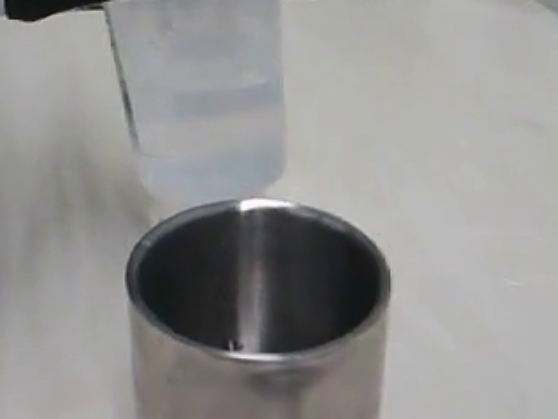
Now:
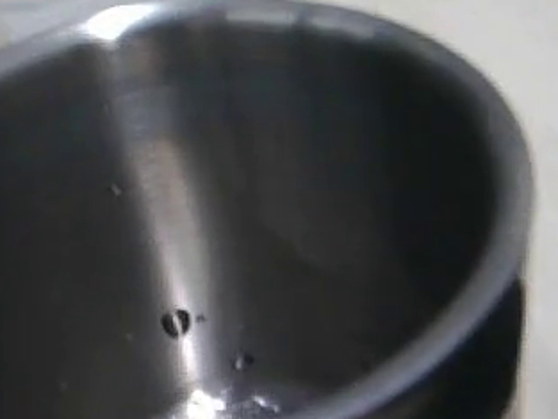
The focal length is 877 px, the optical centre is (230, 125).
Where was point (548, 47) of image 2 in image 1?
[459, 228]
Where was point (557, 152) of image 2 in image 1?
[451, 292]
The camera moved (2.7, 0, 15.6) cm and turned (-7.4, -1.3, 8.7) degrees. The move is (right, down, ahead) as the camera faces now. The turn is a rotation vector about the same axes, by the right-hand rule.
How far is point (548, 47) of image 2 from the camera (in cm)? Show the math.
In image 1: (459, 228)
Lens distortion: small
Without the rotation = (459, 228) rotated by (7.4, 1.3, -8.7) degrees = (484, 78)
Parallax in x = 484 - 548 = -64 px
Pixels from centre = 484 - 230 = 254 px
Depth = (focal length · move right - pixels from centre · move ahead) / parallax = (877 · 2.7 - 254 · 15.6) / (-64) = (2367.9 - 3962.4) / (-64) = -1594.5 / (-64) = 24.9 cm
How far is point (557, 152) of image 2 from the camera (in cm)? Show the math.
In image 1: (451, 292)
Lens distortion: small
Without the rotation = (451, 292) rotated by (7.4, 1.3, -8.7) degrees = (483, 142)
Parallax in x = 483 - 557 = -74 px
Pixels from centre = 483 - 230 = 253 px
Depth = (focal length · move right - pixels from centre · move ahead) / parallax = (877 · 2.7 - 253 · 15.6) / (-74) = (2367.9 - 3946.8) / (-74) = -1578.9 / (-74) = 21.3 cm
